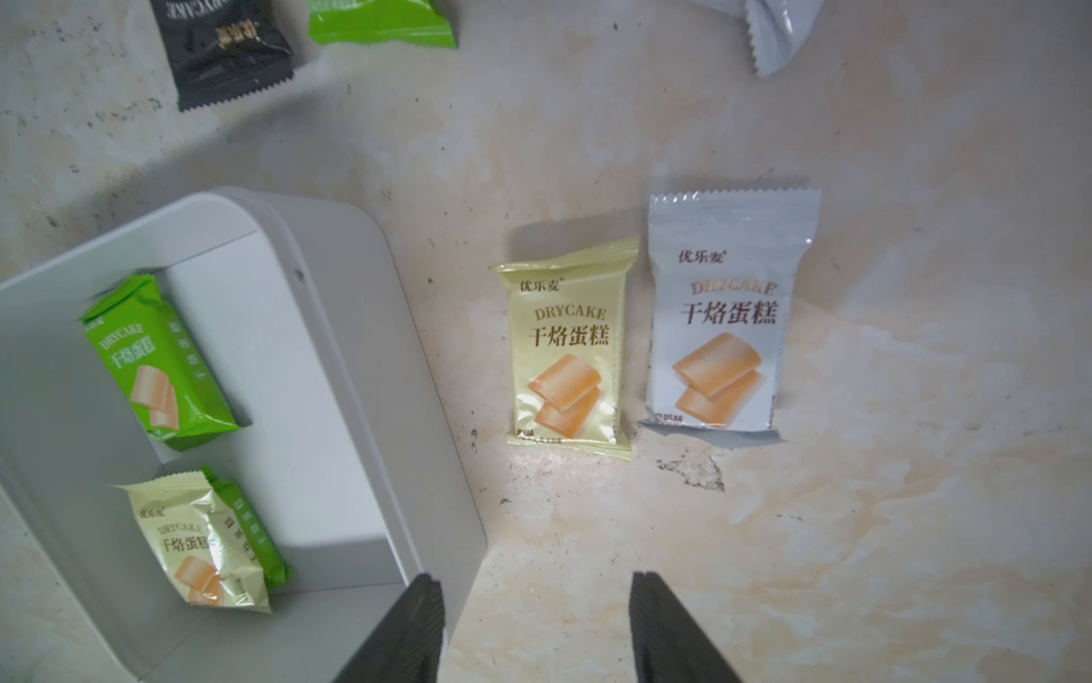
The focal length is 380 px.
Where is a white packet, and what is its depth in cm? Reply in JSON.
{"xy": [729, 243], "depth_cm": 13.2}
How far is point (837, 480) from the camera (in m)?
0.158
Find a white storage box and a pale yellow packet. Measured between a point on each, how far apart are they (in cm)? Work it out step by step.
White storage box: at (309, 473), depth ≈ 20.3 cm
Pale yellow packet: at (191, 527), depth ≈ 18.8 cm
Offset in the image plane ≈ 5.4 cm
Depth offset = 20.3 - 18.8 = 1.5 cm
Distance = sqrt(offset in the image plane^2 + depth offset^2) = sqrt(5.4^2 + 1.5^2) = 5.6 cm
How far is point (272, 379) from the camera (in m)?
0.192
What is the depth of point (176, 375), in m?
0.180
